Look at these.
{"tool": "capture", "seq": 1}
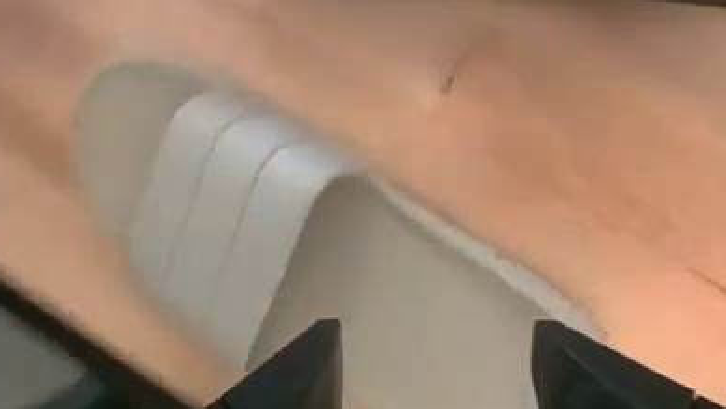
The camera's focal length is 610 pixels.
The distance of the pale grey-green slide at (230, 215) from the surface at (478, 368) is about 11.5 centimetres.
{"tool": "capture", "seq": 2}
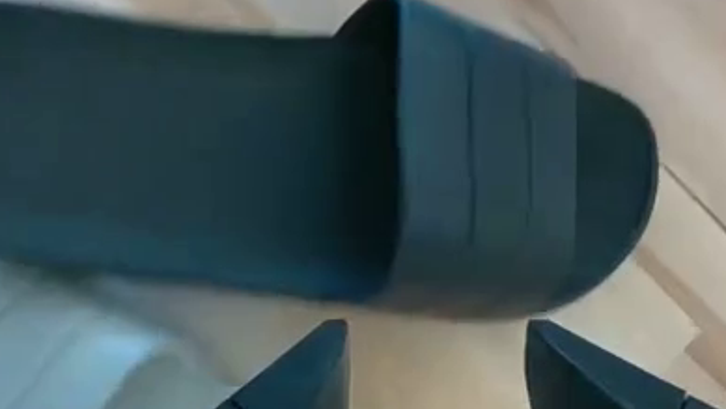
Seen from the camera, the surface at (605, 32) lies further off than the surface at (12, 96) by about 10.0 centimetres.
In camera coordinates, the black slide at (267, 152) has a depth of 21.5 centimetres.
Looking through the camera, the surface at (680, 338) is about 27.0 centimetres away.
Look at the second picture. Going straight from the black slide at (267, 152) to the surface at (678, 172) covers 19.9 centimetres.
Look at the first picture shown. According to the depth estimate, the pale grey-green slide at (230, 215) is 24.0 centimetres from the camera.
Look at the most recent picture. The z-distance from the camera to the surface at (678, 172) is 28.7 centimetres.
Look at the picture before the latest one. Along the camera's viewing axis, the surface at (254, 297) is 23.8 centimetres out.
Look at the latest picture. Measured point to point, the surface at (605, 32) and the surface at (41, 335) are 27.7 centimetres apart.
